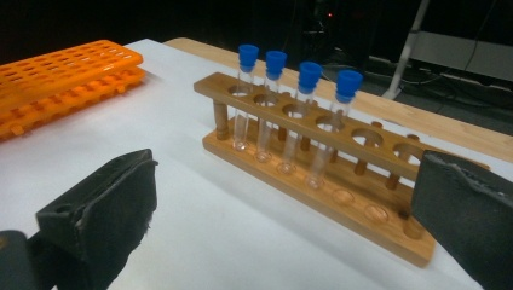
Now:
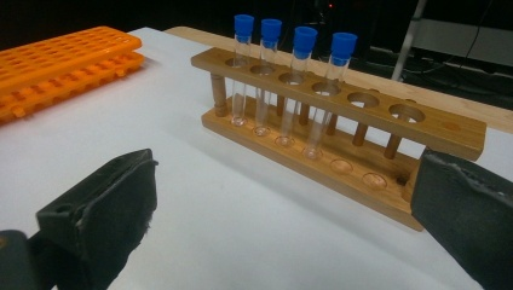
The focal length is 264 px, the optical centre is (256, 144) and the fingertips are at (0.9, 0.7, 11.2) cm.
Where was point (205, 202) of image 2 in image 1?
[205, 230]
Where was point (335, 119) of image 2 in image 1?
[337, 150]
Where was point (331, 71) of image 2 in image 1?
[336, 106]
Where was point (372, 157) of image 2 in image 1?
[373, 188]
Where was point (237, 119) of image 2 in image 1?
[239, 143]
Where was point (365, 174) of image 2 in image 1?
[367, 206]
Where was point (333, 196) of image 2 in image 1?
[335, 227]
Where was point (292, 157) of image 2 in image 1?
[293, 186]
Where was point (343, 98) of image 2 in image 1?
[346, 135]
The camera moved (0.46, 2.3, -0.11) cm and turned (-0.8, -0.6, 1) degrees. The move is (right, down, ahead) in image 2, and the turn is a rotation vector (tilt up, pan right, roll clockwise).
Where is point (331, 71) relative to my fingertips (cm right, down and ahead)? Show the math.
Same point in image 1: (336, 106)
Lens distortion: small
With the camera's turn undone = (336, 106) rotated by (0.8, 0.6, -1) degrees = (338, 101)
Disparity in y = 101 - 71 = 30 px
Pixels from centre = 101 - 144 = -43 px
Depth = (focal length * move down - pixels from centre * move ahead) / disparity = (264 * 2.3 - (-43) * (-0.11)) / 30 = (607.2 - 4.73) / 30 = 602.47 / 30 = 20.1 cm
Right of the camera = (x - centre x) * depth / focal length = (331 - 256) * 20.1 / 264 = 5.7 cm
Down from the camera = (y - centre y) * depth / focal length = (71 - 144) * 20.1 / 264 = -5.6 cm
Offset = (right, down, depth) - fingertips = (5.7, -5.6, 20.1) - (0.9, 0.7, 11.2) = (4.8, -6.3, 8.9) cm
Would the fingertips close on that exact spot? no
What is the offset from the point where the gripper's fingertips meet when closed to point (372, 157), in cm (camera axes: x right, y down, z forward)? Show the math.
Same point in image 1: (373, 188)
Lens distortion: small
With the camera's turn undone = (373, 188) rotated by (0.8, 0.6, -1) degrees = (377, 182)
Disparity in y = 182 - 157 = 25 px
Pixels from centre = 182 - 144 = 38 px
Depth = (focal length * move down - pixels from centre * move ahead) / disparity = (264 * 2.3 - 38 * (-0.11)) / 25 = (607.2 - (-4.18)) / 25 = 611.38 / 25 = 24.5 cm
Right of the camera = (x - centre x) * depth / focal length = (372 - 256) * 24.5 / 264 = 10.8 cm
Down from the camera = (y - centre y) * depth / focal length = (157 - 144) * 24.5 / 264 = 1.2 cm
Offset = (right, down, depth) - fingertips = (10.8, 1.2, 24.5) - (0.9, 0.7, 11.2) = (9.9, 0.5, 13.3) cm
Would the fingertips close on that exact spot? no
